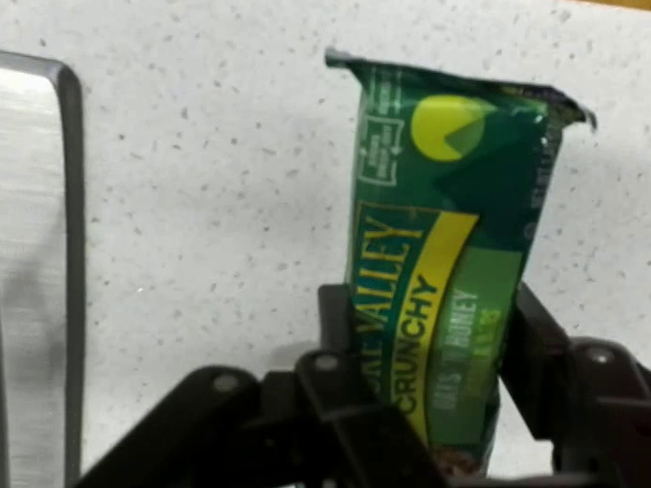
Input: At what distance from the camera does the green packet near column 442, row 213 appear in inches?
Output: 5.5
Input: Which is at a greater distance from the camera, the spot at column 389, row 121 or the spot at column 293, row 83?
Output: spot at column 293, row 83
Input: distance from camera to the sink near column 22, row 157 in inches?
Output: 9.7
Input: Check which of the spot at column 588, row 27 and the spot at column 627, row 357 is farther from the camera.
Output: spot at column 588, row 27
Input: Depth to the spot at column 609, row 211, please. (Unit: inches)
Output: 11.4
